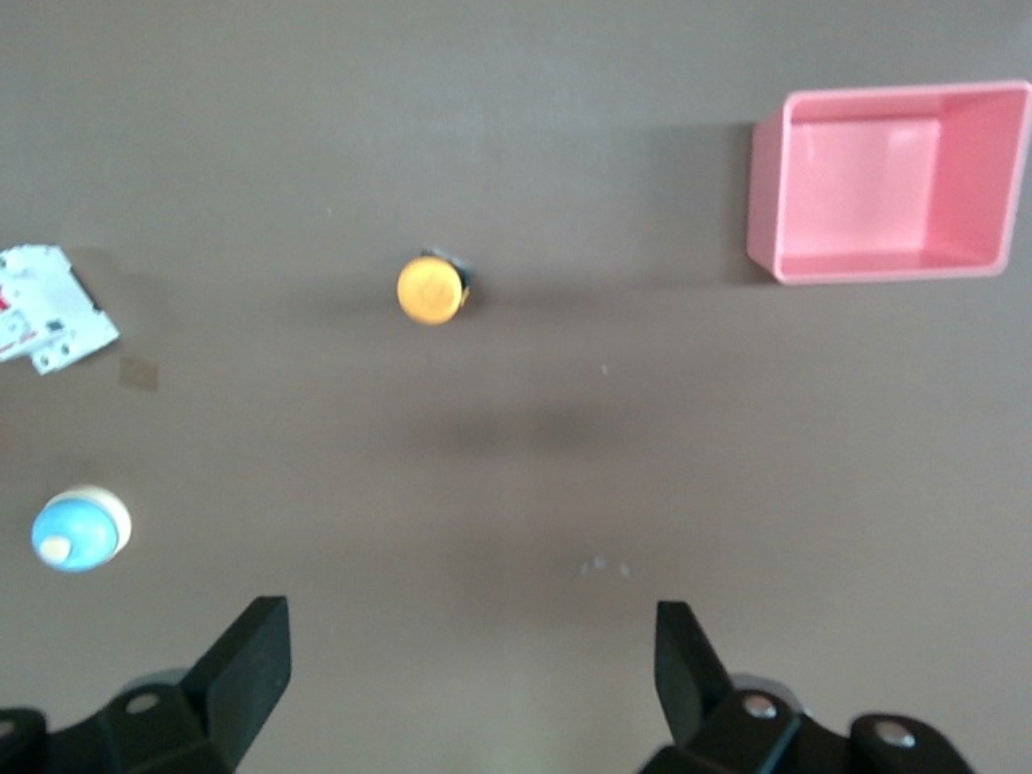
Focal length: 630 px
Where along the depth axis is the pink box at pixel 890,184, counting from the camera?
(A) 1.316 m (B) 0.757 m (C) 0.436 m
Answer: (C)
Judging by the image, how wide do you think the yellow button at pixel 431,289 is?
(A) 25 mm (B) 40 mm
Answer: (B)
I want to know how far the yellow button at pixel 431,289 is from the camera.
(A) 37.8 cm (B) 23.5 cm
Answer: (A)
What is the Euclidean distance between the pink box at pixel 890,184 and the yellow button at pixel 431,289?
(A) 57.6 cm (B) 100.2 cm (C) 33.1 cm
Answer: (C)
